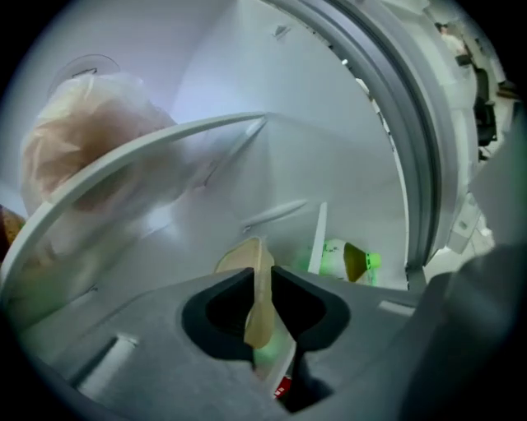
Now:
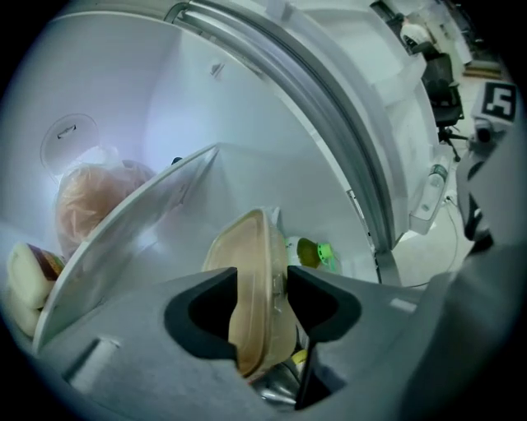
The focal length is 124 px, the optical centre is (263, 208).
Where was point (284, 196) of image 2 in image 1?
[336, 188]
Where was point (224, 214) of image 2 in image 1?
[255, 202]
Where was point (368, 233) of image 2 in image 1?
[407, 244]
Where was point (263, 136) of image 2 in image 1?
[327, 112]
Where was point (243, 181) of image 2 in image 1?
[290, 164]
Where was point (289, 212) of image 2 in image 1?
[336, 209]
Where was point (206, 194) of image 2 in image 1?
[238, 176]
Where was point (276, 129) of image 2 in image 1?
[344, 106]
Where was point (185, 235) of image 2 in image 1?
[205, 221]
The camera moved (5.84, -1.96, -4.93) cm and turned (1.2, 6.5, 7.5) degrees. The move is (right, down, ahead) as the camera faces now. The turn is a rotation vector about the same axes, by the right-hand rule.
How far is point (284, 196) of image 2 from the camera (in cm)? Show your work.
In image 1: (336, 188)
Lens distortion: too large to triangulate
Depth ≈ 27.6 cm
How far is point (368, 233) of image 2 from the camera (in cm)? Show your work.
In image 1: (407, 244)
Lens distortion: too large to triangulate
Depth ≈ 28.9 cm
